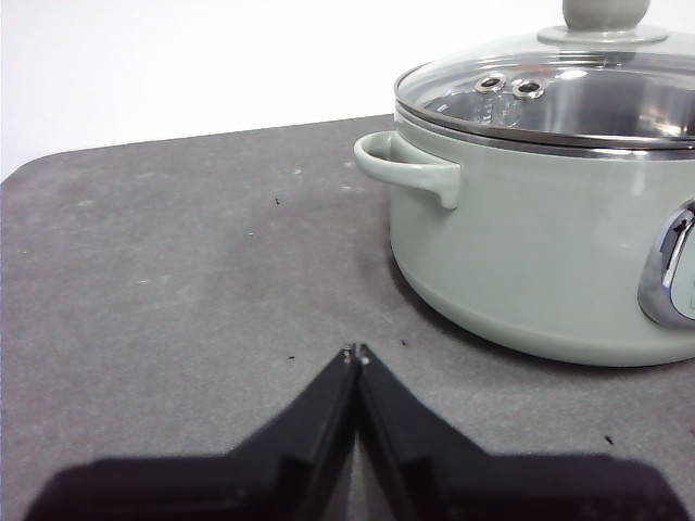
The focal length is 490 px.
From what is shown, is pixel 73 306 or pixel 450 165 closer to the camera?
pixel 450 165

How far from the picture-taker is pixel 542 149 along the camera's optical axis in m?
0.219

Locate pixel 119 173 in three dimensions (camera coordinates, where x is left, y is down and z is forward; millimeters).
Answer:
(302, -113, 634)

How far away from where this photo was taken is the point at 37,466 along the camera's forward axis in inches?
10.12

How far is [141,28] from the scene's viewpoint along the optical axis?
2.223 feet

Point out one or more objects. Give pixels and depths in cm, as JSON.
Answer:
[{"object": "pot", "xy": [544, 250], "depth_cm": 23.7}]

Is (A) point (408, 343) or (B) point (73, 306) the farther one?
(B) point (73, 306)

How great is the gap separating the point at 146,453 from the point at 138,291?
0.545 feet

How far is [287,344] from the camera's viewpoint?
0.326 meters

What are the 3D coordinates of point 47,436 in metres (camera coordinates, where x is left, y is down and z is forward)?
(0.171, 0.097, 0.274)

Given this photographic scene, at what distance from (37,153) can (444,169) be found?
715mm

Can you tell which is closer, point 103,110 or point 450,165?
point 450,165

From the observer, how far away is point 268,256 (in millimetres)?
428

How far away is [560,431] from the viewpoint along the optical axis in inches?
9.93

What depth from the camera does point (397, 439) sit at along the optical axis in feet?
0.273

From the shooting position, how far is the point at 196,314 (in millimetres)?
361

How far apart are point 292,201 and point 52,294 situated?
0.235 metres

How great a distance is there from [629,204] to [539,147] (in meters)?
0.045
